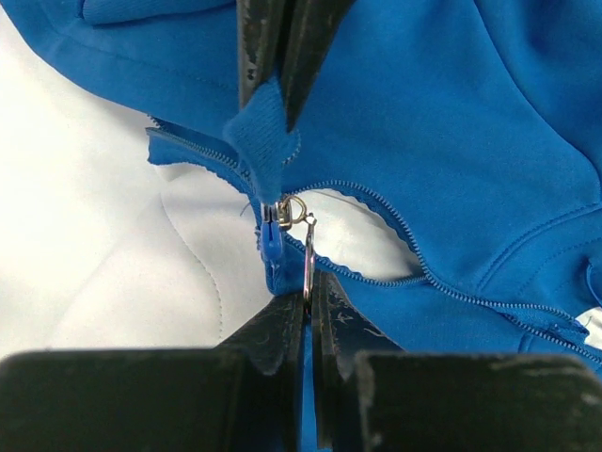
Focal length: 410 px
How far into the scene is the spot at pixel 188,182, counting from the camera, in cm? 25.6 centimeters
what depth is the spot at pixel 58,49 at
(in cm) 21.5 centimeters
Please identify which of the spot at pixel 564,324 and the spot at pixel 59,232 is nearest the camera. the spot at pixel 564,324
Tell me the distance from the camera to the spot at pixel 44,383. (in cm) 3.2 centimeters
